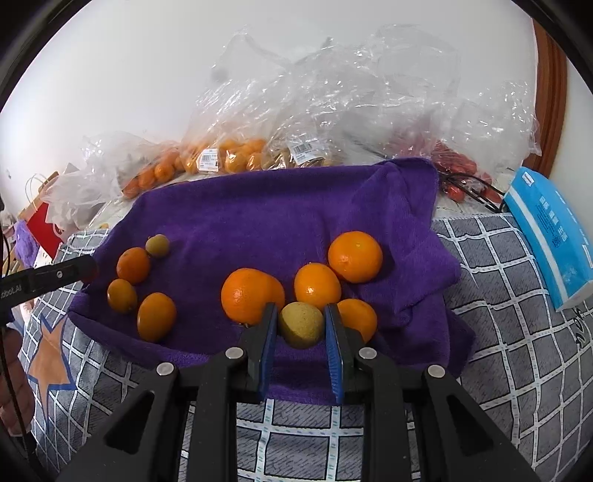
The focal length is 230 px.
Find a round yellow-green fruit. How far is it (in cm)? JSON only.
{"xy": [301, 324], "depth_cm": 10.3}
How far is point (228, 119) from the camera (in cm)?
30.2
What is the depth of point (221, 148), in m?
0.31
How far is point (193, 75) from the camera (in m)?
0.29
